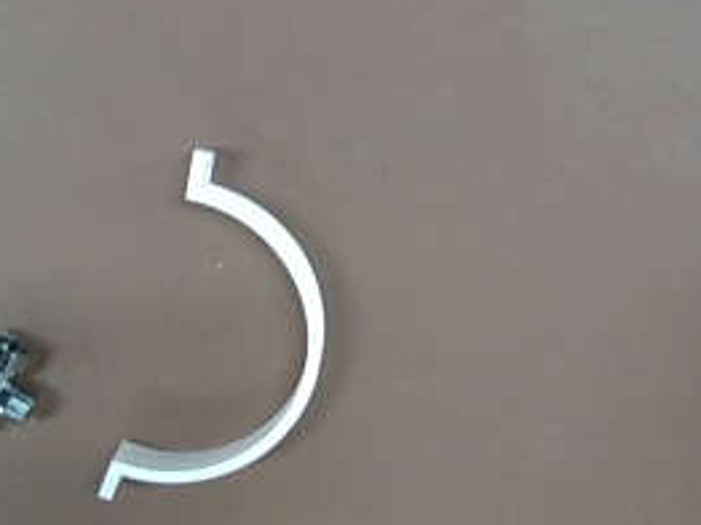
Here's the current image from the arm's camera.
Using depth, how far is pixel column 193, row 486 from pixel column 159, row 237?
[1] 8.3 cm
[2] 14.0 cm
[2] 14.0 cm
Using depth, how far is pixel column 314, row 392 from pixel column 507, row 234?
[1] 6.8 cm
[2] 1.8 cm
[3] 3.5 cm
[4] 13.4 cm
[4] 13.4 cm
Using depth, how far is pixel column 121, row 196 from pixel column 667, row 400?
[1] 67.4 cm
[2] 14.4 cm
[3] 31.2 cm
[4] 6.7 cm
[3] 31.2 cm
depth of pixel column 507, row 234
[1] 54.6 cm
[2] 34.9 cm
[1] 54.6 cm
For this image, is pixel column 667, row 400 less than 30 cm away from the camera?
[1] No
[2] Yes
[1] No
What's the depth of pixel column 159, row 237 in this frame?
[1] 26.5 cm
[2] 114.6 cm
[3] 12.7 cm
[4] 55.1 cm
[4] 55.1 cm
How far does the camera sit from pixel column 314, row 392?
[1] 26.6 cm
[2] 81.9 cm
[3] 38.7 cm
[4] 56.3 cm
[4] 56.3 cm
